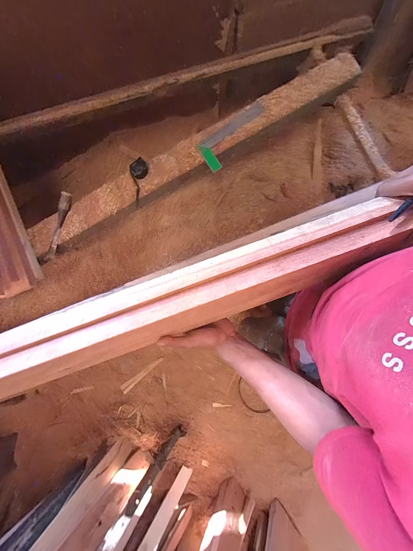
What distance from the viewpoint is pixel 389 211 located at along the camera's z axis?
0.325 metres

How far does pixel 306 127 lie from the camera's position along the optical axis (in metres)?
1.183

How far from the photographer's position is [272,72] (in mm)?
1054

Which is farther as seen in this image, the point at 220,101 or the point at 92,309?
the point at 220,101

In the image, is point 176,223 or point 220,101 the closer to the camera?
point 176,223

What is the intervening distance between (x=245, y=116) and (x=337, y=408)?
3.166 ft

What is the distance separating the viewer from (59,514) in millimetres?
842

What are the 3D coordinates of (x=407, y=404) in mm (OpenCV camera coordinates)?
(148, 95, 156)

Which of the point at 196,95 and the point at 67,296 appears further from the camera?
the point at 196,95

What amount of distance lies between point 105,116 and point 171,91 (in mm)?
458

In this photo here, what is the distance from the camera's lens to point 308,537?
115.5 centimetres

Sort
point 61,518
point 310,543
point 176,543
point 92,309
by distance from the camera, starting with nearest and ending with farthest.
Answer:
point 92,309, point 61,518, point 176,543, point 310,543

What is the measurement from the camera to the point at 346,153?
1112 mm

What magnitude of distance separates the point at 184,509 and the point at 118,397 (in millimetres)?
650

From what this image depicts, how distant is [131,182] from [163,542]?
5.224 ft

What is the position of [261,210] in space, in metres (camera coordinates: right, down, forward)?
(0.302, -0.355, 1.157)

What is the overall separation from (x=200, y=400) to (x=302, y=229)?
1279 millimetres

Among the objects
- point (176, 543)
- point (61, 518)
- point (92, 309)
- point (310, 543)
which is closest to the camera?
point (92, 309)

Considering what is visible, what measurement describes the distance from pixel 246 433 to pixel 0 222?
1542 mm

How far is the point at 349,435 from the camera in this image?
0.274 m

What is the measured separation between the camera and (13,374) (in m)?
0.337

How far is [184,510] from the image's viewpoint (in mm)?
1082

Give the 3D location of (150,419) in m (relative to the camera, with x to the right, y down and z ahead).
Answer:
(-0.328, 0.838, 1.230)
